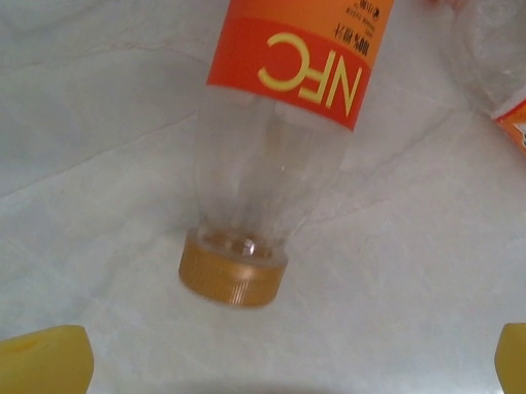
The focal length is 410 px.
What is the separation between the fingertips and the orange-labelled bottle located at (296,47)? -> ~86 millimeters.
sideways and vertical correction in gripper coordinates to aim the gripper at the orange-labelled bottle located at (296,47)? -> Right: 1 millimeter; up: 58 millimeters.
